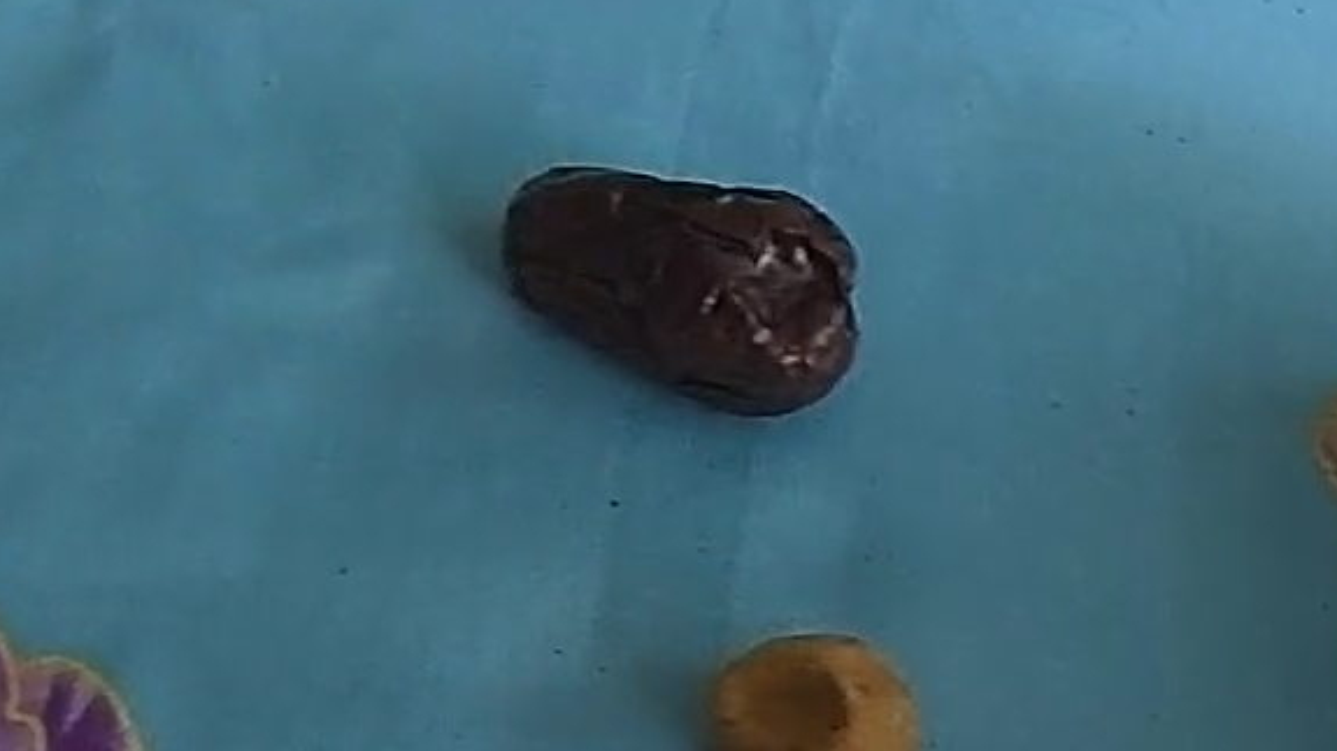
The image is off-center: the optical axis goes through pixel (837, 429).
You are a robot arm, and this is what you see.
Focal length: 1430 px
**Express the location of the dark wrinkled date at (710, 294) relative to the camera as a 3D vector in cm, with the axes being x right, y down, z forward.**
-2.2, -3.0, 19.5

